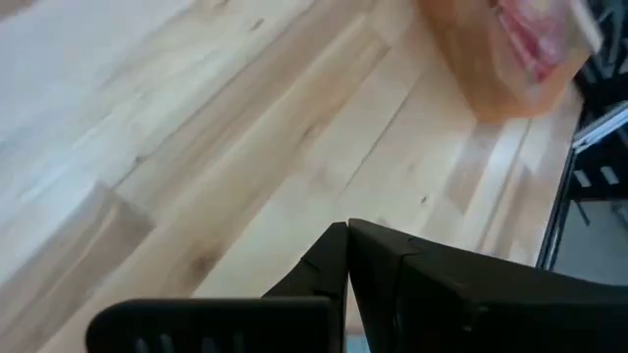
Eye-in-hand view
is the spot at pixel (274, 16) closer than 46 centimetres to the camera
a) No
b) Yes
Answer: b) Yes
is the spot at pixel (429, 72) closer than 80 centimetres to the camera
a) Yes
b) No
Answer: a) Yes
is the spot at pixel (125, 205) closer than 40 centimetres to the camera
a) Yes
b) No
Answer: a) Yes
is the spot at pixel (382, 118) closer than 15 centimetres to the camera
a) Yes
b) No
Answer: b) No
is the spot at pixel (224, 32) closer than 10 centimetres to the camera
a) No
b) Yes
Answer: a) No
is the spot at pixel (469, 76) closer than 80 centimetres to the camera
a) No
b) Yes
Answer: b) Yes
